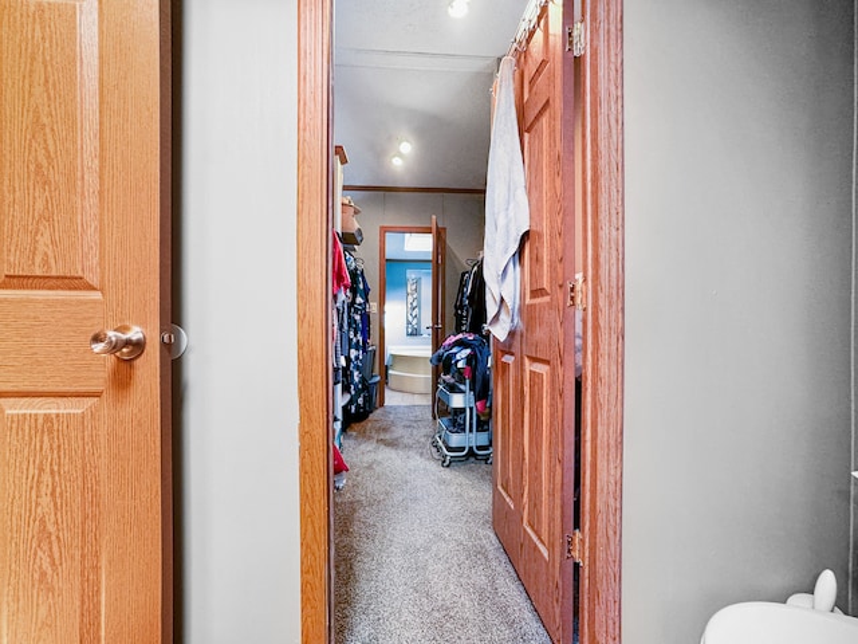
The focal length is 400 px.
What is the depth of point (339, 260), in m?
2.326
